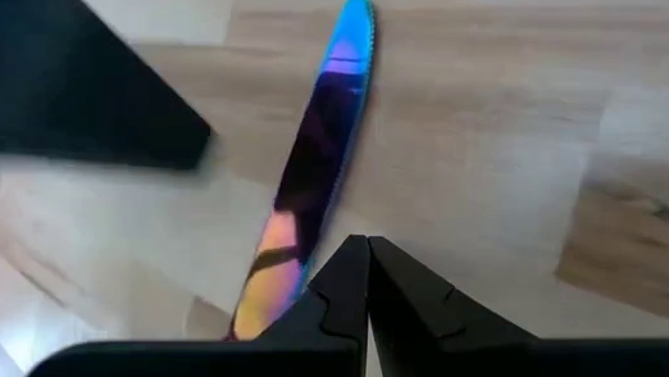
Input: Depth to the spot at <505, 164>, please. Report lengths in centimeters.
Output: 9.6cm
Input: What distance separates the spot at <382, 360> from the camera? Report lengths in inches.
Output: 3.4in
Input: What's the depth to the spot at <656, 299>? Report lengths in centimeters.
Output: 7.9cm
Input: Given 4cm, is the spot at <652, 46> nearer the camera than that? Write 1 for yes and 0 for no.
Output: 0
